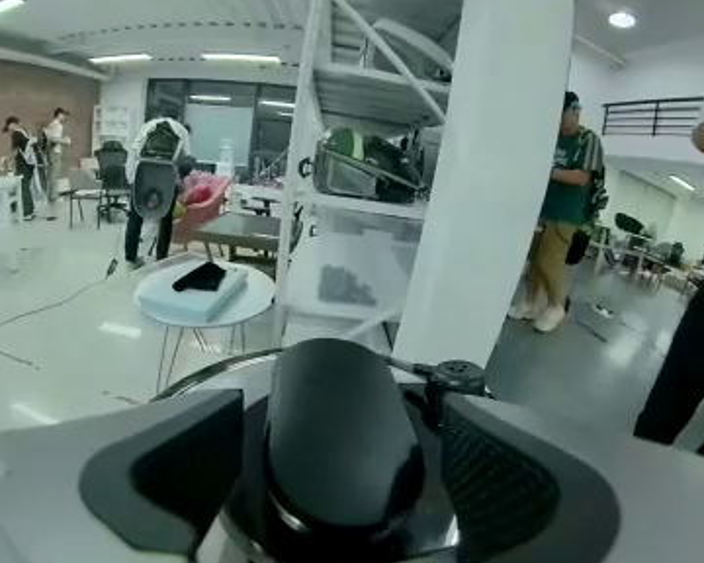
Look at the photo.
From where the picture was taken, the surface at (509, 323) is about 212.7cm away.
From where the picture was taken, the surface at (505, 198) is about 70.7cm away.
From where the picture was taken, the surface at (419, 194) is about 114.2cm away.
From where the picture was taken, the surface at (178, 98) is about 471.5cm away.
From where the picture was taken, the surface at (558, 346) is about 187.0cm away.
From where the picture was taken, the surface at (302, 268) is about 113.0cm away.
